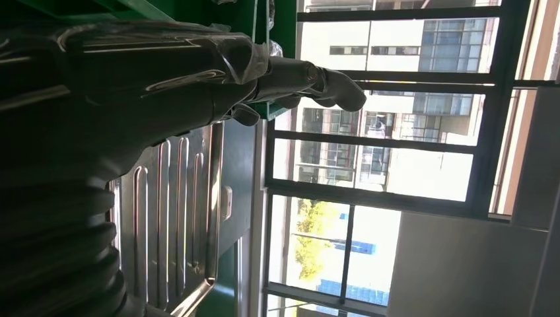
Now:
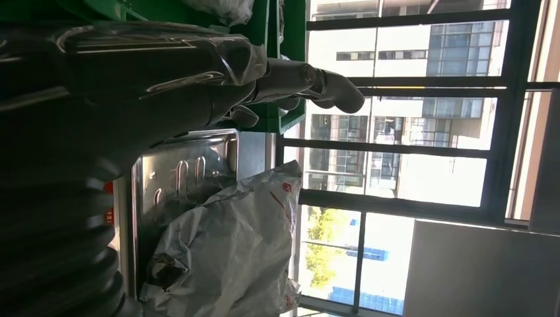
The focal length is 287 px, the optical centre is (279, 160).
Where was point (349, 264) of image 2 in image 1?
[337, 257]
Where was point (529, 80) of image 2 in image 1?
[517, 78]
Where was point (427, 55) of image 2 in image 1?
[419, 51]
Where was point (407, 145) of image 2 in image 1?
[397, 140]
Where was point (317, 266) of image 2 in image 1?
[306, 259]
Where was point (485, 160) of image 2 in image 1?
[471, 156]
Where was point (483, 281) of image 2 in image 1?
[466, 274]
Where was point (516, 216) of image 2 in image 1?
[499, 211]
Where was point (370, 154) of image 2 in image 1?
[361, 149]
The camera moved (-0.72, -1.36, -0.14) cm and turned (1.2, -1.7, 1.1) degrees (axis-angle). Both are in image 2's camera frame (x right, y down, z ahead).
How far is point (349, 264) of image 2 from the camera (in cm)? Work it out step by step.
In image 1: (337, 257)
Lens distortion: small
Without the rotation = (337, 257) rotated by (-1.2, 1.7, -1.1) degrees = (348, 263)
Parallax in x = 348 - 349 = -1 px, too small to triangulate
Depth by eye: about 334.2 cm
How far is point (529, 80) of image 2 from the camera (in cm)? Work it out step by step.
In image 1: (517, 78)
Lens distortion: small
Without the rotation = (517, 78) rotated by (-1.2, 1.7, -1.1) degrees = (529, 78)
Parallax in y = 78 - 80 = -2 px, too small to triangulate
Depth by eye: about 236.3 cm
